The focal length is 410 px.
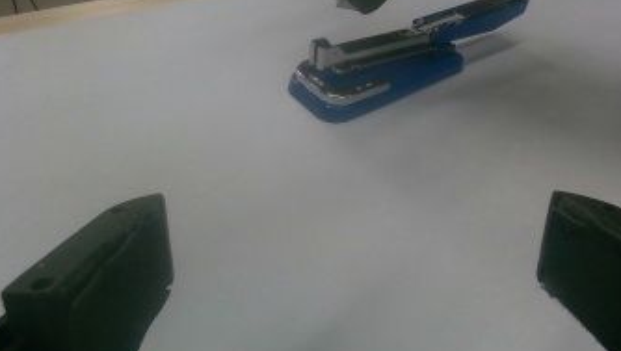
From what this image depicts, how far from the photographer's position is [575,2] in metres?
0.426

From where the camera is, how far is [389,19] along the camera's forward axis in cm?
37.7

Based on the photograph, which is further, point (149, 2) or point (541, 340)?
point (149, 2)

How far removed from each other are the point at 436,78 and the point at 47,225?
258mm

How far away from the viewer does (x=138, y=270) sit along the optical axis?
73mm

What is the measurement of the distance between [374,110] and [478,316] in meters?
0.148

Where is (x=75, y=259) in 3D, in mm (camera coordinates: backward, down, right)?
(-62, 13, -36)

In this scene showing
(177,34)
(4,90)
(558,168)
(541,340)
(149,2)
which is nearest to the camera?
(541,340)

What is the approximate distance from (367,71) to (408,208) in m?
0.106

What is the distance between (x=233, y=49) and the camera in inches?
12.74

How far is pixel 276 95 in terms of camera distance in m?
0.278

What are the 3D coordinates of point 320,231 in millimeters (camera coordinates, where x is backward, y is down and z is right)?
(-194, 27, 5)

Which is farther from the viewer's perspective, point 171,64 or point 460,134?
point 171,64

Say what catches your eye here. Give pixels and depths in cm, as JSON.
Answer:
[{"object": "stapler", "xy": [385, 67], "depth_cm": 27.6}]

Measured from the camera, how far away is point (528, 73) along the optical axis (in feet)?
1.032

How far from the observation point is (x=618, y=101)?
0.955 ft

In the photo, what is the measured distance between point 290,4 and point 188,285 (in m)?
0.308

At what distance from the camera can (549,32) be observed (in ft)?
1.222
